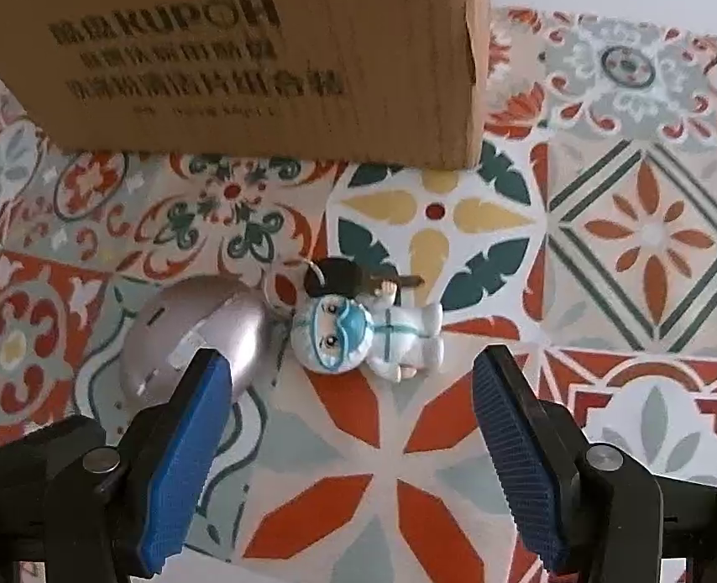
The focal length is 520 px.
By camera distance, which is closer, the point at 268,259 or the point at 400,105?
the point at 400,105

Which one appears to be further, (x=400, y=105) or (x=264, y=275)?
(x=264, y=275)

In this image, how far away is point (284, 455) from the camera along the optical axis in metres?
0.18

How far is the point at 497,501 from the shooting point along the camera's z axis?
15.8 centimetres

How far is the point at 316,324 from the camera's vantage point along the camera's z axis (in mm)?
165

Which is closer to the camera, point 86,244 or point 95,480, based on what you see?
point 95,480

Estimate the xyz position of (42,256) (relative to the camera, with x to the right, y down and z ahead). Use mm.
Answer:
(-163, -13, 231)

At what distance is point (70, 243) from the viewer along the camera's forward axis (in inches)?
9.10

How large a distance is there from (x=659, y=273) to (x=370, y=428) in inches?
4.87

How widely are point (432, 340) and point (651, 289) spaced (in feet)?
0.29

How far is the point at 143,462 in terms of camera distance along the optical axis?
7.9cm

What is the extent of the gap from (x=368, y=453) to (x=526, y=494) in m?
0.09

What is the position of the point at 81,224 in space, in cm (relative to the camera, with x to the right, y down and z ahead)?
(-14.1, -3.1, 23.5)

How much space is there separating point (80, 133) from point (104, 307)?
97mm

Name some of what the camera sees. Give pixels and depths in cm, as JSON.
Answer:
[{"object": "small white-and-blue figurine keychain", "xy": [367, 331], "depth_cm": 16.6}]

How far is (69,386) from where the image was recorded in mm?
199

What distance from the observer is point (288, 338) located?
19.3 cm

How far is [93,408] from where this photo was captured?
19.4 centimetres
